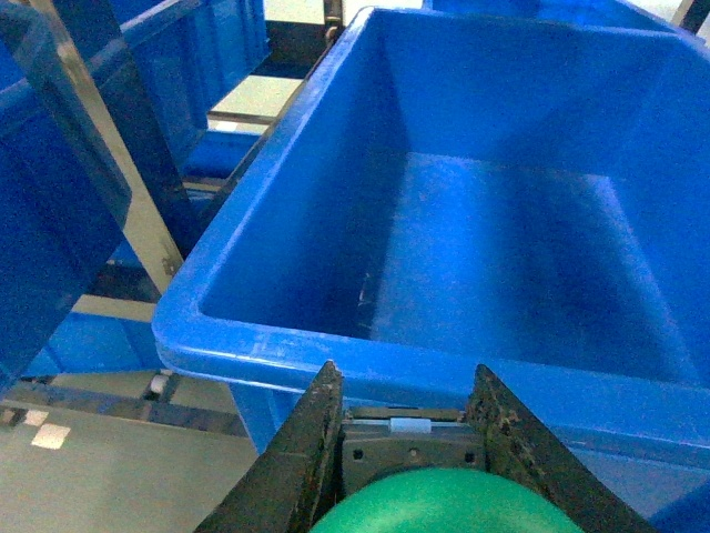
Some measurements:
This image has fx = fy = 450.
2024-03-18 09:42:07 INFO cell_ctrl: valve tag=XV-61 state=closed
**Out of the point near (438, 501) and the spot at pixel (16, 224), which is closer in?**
point near (438, 501)

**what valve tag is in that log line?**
XV-61

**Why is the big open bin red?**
It isn't red, the big open bin is blue.

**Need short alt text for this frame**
Wrist camera view over an empty bin

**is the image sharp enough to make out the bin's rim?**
Yes, the rim is clear and the lighting is adequate, though the bin's interior is somewhat darker.

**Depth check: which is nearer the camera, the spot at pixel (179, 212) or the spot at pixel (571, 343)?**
spot at pixel (179, 212)

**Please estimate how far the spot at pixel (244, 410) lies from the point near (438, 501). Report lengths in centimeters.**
15

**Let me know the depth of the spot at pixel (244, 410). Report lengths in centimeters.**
20

